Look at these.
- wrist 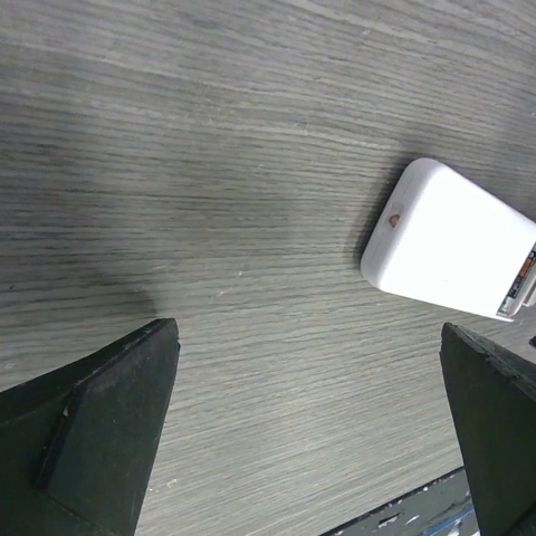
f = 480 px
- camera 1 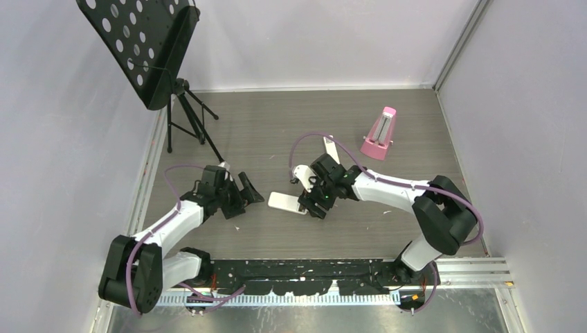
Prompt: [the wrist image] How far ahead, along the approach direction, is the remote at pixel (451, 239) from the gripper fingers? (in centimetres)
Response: 5.5 centimetres

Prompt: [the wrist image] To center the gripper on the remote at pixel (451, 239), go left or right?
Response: Right

